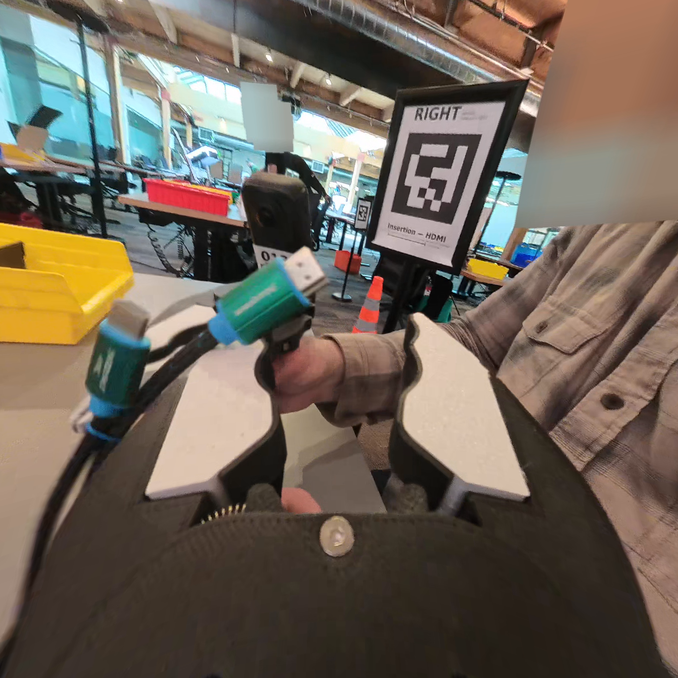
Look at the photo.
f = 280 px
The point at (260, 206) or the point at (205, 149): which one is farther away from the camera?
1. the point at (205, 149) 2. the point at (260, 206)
1
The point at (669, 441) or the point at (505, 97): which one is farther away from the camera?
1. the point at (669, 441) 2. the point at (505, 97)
2
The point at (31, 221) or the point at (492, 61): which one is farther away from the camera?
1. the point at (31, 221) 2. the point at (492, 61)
2
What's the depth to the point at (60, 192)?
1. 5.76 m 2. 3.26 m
2
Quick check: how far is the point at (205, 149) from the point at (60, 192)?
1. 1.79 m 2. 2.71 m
1
